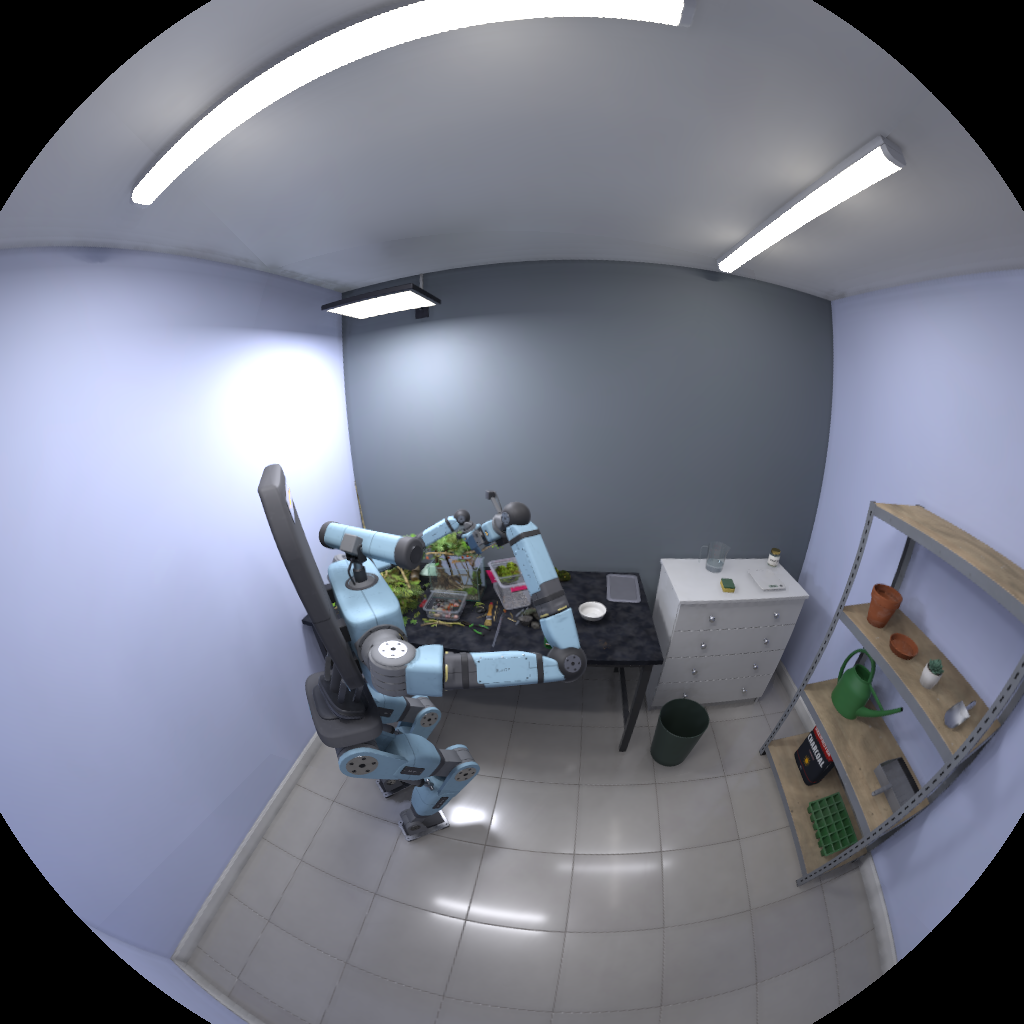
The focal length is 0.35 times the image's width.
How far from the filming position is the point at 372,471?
6.828 feet

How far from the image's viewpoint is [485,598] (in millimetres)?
1826

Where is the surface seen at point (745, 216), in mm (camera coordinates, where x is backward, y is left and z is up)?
(-760, -827, 1046)

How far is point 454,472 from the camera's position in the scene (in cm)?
199.8

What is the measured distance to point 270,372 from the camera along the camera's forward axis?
1312 mm

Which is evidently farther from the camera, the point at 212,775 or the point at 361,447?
the point at 361,447

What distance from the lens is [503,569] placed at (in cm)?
186.0

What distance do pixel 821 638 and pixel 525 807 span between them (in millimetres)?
1935

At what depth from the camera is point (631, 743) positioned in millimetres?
1641

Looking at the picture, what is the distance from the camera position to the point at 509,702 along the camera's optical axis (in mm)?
2015

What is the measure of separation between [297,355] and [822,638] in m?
3.348

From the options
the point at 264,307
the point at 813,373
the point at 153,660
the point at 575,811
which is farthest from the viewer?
the point at 813,373

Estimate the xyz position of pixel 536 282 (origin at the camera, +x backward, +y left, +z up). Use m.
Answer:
(-1.575, -0.126, 1.178)

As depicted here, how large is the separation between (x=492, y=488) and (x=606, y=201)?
1524mm

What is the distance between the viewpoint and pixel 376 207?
2.770ft

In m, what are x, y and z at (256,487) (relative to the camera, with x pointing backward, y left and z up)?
(-1.310, 1.138, 0.109)

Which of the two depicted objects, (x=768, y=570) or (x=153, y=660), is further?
(x=768, y=570)

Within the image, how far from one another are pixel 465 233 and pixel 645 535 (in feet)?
5.848

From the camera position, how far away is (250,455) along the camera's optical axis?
1.260m

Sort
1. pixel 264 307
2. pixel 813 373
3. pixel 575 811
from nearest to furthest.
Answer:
pixel 264 307 → pixel 575 811 → pixel 813 373

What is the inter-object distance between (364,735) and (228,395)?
1.377 m

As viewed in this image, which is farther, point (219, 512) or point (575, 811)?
point (575, 811)

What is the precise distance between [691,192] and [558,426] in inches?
50.79
